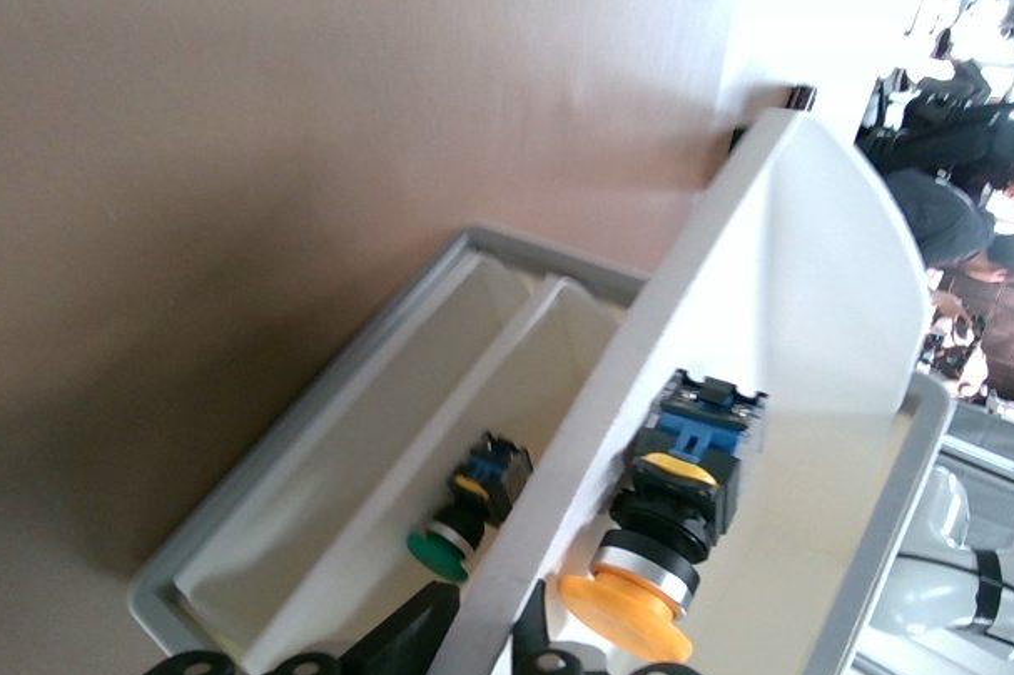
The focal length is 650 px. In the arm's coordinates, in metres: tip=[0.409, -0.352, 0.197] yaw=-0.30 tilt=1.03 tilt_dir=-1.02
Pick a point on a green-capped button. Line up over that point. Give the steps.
Green-capped button: at (456, 520)
Spot straight below the gripper: (96, 327)
Offset right in the picture ≈ 0.090 m
Offset up in the picture ≈ -0.140 m
Picture right, in the arm's axes = (cos(yaw), sin(yaw)) = (cos(-0.30), sin(-0.30)) = (0.955, -0.296)
Picture up, in the arm's axes = (-sin(yaw), cos(yaw)) = (0.296, 0.955)
Move = offset right × picture right + offset up × picture up = 0.090 × (0.955, -0.296) + (-0.140) × (0.296, 0.955) = (0.045, -0.160) m
Target = tip + move = (0.409, -0.352) + (0.045, -0.160) = (0.454, -0.512) m
Length of the move = √(0.045² + (-0.160)²) = 0.166 m
Already lined up (within 0.02 m)? 0.166 ≥ 0.02, so no
